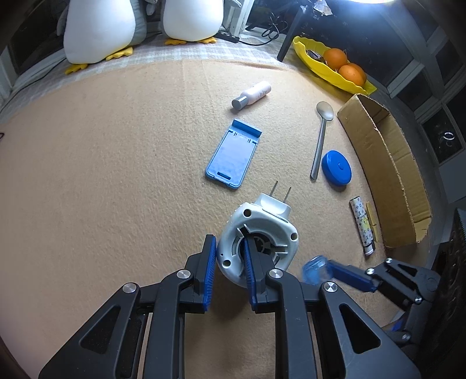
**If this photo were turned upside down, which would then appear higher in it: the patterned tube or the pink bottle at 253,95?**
the patterned tube

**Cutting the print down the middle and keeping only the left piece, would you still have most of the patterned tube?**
no

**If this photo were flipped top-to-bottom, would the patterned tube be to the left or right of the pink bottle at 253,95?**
right

